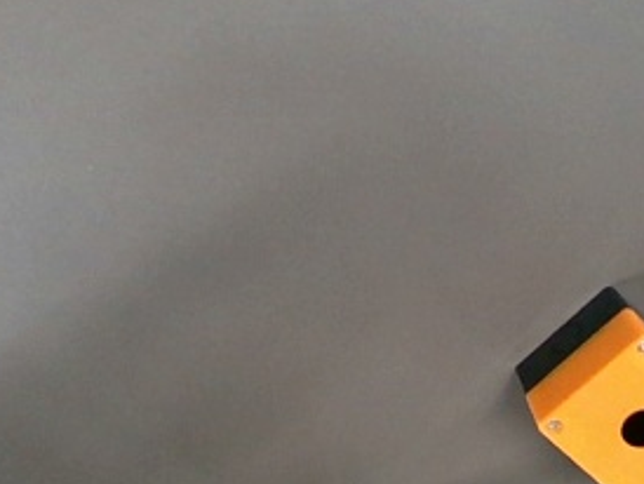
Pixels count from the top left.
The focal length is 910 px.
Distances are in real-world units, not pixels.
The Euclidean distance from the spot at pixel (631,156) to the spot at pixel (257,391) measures 23.9 centimeters.
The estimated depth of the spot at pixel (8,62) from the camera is 46.1 centimeters.
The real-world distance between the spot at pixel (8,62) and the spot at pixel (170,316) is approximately 16.2 centimeters.
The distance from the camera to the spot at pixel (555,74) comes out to 46.0 centimeters.
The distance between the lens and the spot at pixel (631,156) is 47.3 centimeters.
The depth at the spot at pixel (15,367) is 52.0 centimeters.
